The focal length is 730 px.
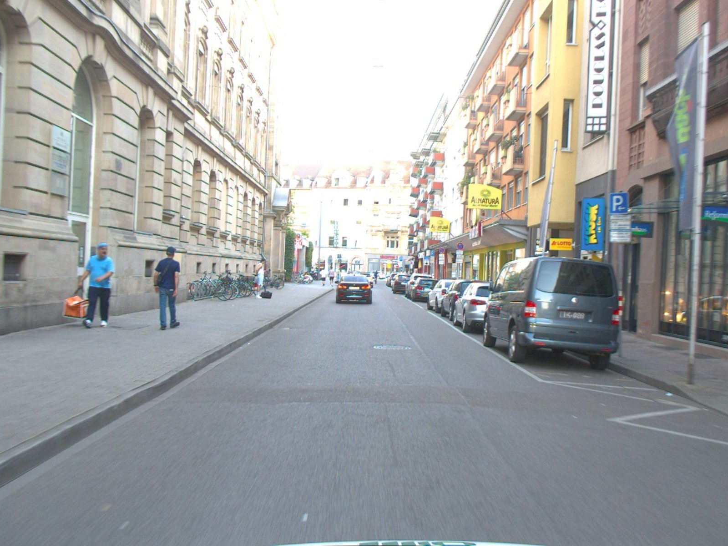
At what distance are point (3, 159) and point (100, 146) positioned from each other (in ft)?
15.9

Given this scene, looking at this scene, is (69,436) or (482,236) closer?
(69,436)

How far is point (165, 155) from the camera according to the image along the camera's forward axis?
23.9 meters

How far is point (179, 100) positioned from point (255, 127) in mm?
22080

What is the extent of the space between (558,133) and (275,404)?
21261mm

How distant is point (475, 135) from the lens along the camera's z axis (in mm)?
49269

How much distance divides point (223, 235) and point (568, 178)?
61.6 ft

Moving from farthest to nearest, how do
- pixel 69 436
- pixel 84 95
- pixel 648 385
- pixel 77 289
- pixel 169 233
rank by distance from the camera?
pixel 169 233 > pixel 84 95 > pixel 77 289 > pixel 648 385 > pixel 69 436

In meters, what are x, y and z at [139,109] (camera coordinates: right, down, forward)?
(-6.42, -4.45, 21.13)

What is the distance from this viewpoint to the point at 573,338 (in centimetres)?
1330

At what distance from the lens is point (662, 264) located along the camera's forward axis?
61.4 ft

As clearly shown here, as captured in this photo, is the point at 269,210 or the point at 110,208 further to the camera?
the point at 269,210

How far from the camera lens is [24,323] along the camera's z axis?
13.8 metres

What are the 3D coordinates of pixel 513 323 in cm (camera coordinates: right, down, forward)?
(298, 95, 1455)

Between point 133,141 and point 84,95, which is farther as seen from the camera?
point 133,141

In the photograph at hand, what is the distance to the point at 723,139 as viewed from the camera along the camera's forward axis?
15319mm

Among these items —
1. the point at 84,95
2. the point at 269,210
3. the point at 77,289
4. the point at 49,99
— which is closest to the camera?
the point at 49,99

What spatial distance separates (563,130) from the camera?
27344 millimetres

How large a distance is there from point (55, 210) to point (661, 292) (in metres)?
14.4

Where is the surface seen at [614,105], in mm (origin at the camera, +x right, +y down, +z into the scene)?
(7884, -5045, 22997)

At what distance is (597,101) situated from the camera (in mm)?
23532

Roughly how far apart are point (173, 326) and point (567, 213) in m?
16.2

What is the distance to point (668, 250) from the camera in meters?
18.7
